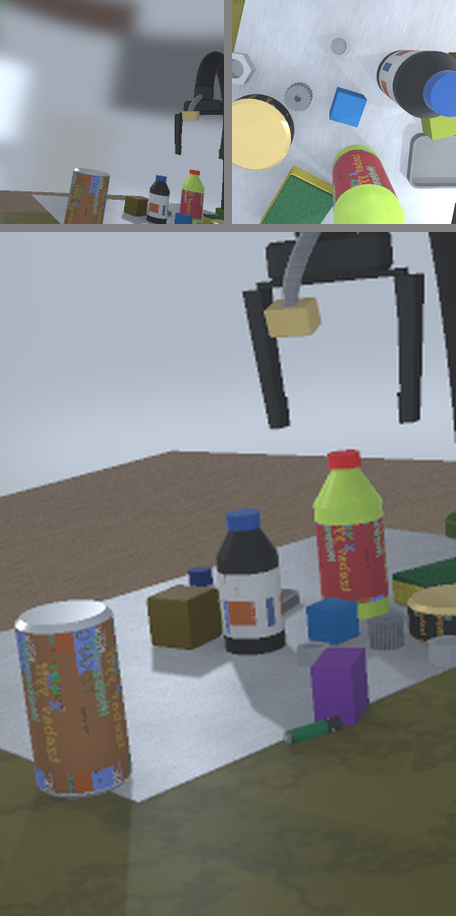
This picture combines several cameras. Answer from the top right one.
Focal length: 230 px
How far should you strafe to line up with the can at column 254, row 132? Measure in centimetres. 7.7 cm left, approximately.
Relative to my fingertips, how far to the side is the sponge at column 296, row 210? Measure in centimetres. From here, 3.7 cm left.
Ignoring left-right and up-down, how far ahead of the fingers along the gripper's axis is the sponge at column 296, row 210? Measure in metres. 0.158 m forward.
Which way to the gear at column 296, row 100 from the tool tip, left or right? left
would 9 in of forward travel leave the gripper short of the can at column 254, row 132 No
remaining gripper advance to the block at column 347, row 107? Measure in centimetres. Around 15.7 cm forward.
